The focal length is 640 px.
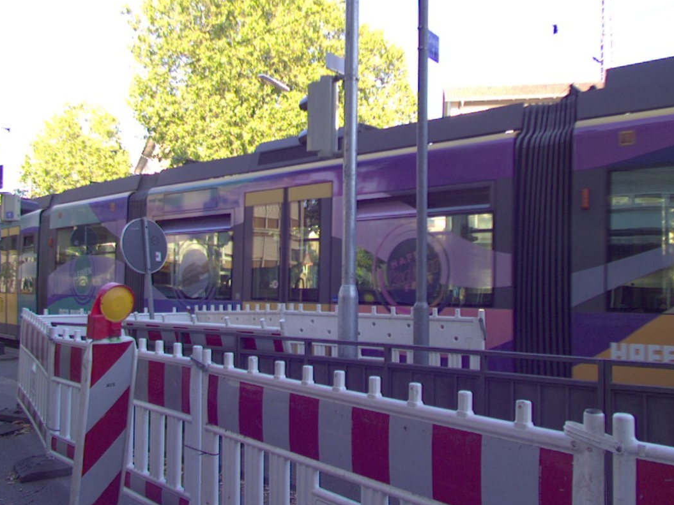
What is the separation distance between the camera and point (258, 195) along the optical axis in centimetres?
844

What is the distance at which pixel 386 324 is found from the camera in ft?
20.3

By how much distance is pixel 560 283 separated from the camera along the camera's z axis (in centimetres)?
593

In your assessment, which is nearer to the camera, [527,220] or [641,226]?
[641,226]

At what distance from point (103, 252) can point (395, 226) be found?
19.6 feet

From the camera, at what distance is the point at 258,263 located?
27.7 ft

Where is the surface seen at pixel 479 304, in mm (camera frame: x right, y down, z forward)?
(1427, 509, 6474)

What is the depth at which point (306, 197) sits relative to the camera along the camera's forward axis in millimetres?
7956

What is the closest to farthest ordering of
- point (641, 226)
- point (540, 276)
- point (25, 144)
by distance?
point (641, 226) < point (540, 276) < point (25, 144)

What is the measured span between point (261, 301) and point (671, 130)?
4.96 meters

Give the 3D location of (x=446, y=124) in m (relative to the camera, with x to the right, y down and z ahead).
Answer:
(1.18, -1.35, 7.01)

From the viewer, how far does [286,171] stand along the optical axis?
8.19m

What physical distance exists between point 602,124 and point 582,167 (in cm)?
43

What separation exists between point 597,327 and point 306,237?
3.52 metres

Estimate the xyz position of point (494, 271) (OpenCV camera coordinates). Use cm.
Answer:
(155, 18, 636)

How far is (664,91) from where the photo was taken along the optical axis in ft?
19.0

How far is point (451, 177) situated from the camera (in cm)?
669

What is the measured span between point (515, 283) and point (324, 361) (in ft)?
6.65

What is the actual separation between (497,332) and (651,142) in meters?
2.12

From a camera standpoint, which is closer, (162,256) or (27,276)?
(162,256)

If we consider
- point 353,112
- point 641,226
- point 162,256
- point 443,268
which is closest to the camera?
point 353,112

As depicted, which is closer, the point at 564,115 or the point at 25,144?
the point at 564,115

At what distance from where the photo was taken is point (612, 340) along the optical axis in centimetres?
567
